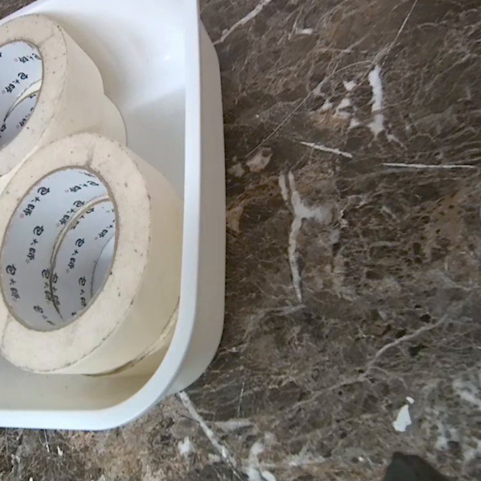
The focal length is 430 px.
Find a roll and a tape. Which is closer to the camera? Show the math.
Roll: pixel (85, 230), depth ≈ 26.3 cm
Tape: pixel (0, 114), depth ≈ 32.3 cm
Depths: 26.3 < 32.3
Closer: roll
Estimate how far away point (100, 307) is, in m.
0.19
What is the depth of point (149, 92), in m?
0.32
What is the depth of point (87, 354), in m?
0.19
